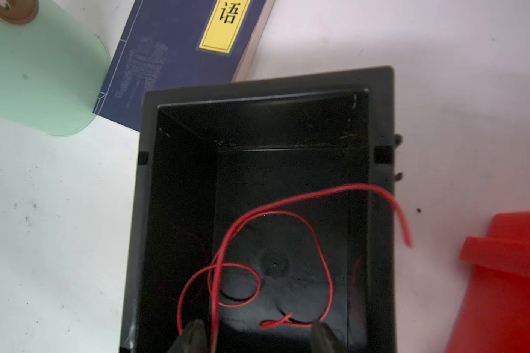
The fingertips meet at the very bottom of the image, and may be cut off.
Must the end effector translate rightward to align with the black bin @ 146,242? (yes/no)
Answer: No.
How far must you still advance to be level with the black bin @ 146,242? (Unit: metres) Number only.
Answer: 0.038
